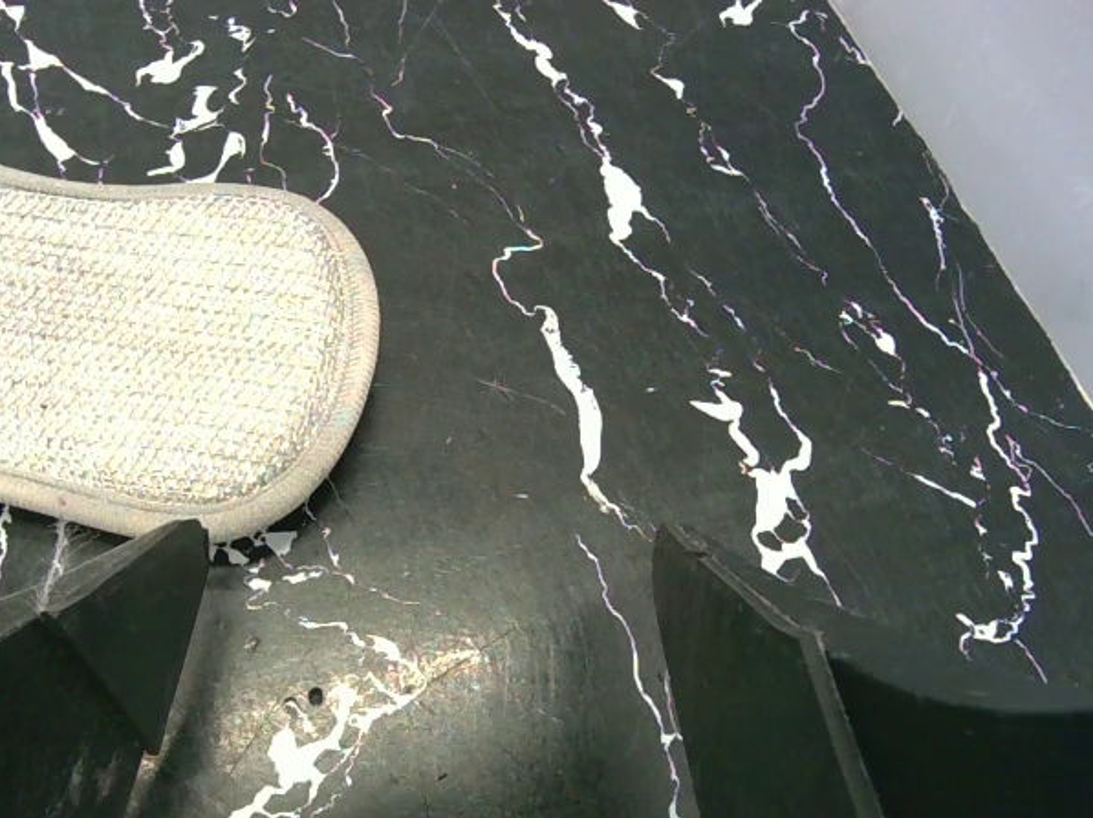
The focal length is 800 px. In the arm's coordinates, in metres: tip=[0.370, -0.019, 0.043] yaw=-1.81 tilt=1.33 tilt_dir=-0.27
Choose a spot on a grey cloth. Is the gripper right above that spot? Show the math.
Grey cloth: pixel (77, 352)
Where the gripper would land: (413, 586)
Offset right in the image ≈ -0.075 m
Offset up in the image ≈ 0.046 m
Image right, in the arm's axes = (cos(yaw), sin(yaw)) = (cos(-1.81), sin(-1.81)) = (-0.237, -0.972)
Image up, in the arm's axes = (-sin(yaw), cos(yaw)) = (0.972, -0.237)
Move = offset right × image right + offset up × image up = -0.075 × (-0.237, -0.972) + 0.046 × (0.972, -0.237) = (0.062, 0.062) m
New position = tip + move = (0.370, -0.019) + (0.062, 0.062) = (0.432, 0.043) m
Length of the move = √(0.062² + 0.062²) = 0.088 m
Lined up (within 0.02 m)? 0.088 ≥ 0.02, so no
